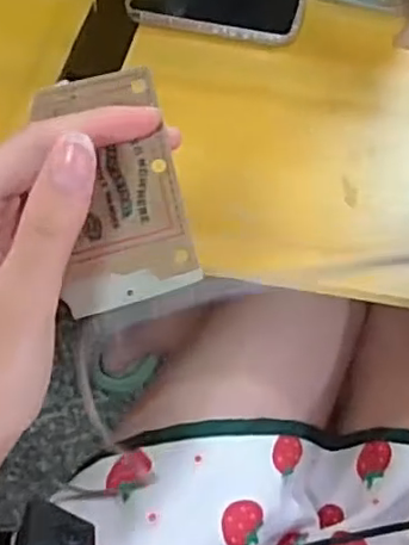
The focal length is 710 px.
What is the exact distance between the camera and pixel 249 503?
1.600ft

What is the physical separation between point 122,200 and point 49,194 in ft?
0.143

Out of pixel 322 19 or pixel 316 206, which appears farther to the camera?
pixel 322 19

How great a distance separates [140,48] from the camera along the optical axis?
60.5cm

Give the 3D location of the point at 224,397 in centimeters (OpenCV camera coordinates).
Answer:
(1.7, 9.3, 56.2)

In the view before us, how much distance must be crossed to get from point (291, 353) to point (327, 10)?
322mm

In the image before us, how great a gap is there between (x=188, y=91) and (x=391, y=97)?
0.176m

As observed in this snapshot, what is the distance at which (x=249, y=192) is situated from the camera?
530mm

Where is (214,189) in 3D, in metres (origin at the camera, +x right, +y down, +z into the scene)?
(0.007, -0.064, 0.527)

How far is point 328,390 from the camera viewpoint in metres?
0.567

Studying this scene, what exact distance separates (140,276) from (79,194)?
5.5 centimetres

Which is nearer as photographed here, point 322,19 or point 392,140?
point 392,140

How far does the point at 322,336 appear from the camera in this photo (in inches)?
22.53

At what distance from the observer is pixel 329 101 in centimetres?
58.5

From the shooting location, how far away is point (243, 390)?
56.4cm

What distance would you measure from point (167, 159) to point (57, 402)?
2.658ft

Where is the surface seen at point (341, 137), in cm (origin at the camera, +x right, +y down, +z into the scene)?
(11.2, -11.1, 56.6)

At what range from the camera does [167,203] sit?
0.266 metres

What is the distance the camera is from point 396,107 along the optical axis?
0.586m

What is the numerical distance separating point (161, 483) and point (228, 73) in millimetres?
322
